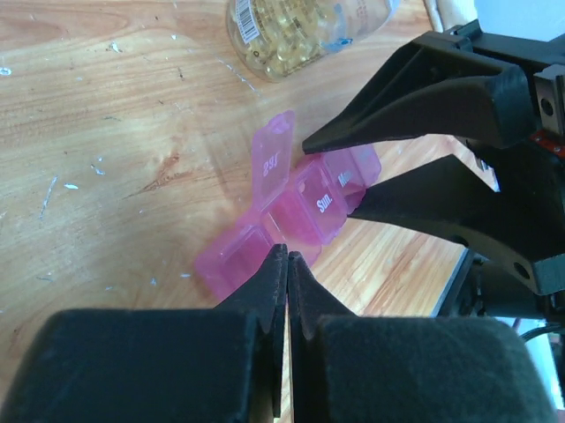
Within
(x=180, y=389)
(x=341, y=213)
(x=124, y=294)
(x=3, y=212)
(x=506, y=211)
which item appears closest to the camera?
(x=180, y=389)

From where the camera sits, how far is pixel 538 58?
4.38 inches

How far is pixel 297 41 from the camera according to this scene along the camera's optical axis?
0.530 ft

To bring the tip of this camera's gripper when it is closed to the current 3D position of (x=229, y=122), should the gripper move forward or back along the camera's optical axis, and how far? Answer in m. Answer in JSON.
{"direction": "forward", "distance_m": 0.023}

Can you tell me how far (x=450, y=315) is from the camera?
1.081ft

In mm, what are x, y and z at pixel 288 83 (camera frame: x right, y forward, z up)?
(0, 208, 79)

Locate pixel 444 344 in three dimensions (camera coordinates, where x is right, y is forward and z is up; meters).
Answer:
(0.015, 0.033, -0.012)

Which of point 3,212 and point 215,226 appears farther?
point 215,226

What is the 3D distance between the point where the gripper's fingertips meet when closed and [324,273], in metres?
0.068

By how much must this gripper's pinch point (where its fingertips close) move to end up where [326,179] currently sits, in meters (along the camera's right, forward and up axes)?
(0.021, 0.036, 0.037)

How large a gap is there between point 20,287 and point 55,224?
2.2cm

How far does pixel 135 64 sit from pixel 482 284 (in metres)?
0.380

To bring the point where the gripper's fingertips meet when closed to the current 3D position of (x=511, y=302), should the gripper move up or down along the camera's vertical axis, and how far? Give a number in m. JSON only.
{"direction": "down", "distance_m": 0.071}

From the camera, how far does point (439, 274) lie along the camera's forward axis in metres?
0.339

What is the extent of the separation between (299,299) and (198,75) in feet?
0.399

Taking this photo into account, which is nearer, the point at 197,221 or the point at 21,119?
the point at 21,119

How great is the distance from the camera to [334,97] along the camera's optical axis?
24.1 centimetres

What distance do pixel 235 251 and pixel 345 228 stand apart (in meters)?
0.109

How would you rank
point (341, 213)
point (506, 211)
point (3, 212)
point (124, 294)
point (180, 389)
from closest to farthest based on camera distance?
point (180, 389) → point (3, 212) → point (124, 294) → point (506, 211) → point (341, 213)

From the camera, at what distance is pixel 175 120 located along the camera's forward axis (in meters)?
0.150

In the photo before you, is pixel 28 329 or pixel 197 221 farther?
pixel 197 221

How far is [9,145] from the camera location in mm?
107

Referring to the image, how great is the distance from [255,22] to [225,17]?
0.025m

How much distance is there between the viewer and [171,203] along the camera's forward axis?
0.474 ft

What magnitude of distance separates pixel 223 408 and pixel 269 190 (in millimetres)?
124

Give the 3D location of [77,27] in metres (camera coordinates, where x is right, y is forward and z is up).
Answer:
(-0.078, 0.125, 0.069)

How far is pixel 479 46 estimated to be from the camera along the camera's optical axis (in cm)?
14.2
